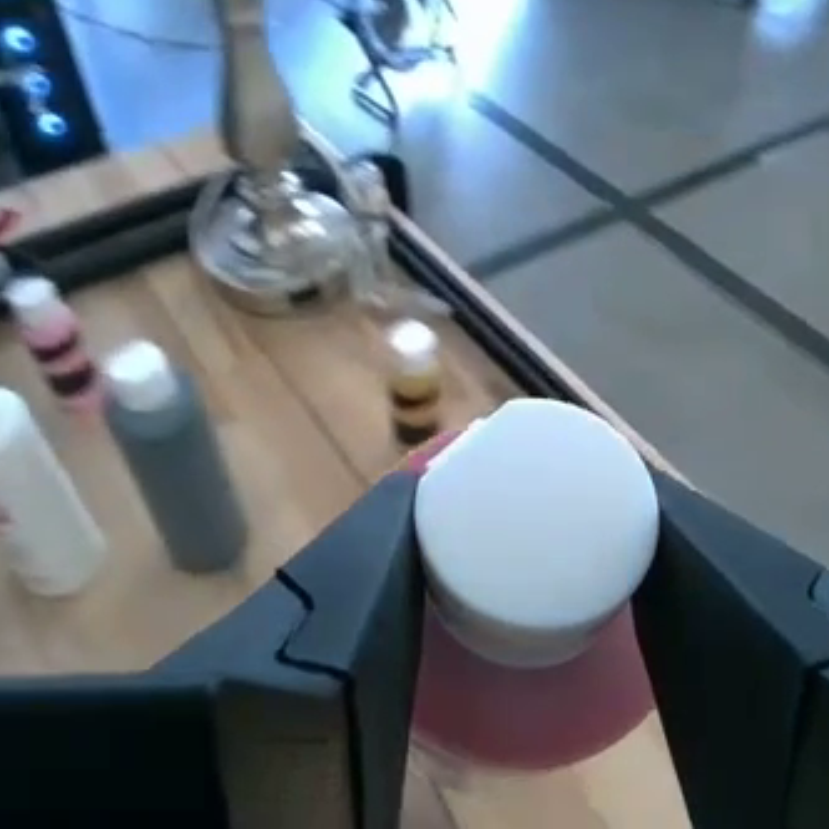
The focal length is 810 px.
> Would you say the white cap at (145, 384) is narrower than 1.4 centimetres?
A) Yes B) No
B) No
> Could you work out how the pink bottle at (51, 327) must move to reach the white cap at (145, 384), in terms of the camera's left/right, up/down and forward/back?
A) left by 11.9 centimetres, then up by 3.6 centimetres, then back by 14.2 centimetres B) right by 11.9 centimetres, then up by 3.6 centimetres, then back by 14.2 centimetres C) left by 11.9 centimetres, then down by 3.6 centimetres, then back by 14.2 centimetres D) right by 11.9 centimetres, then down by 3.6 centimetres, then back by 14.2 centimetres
D) right by 11.9 centimetres, then down by 3.6 centimetres, then back by 14.2 centimetres
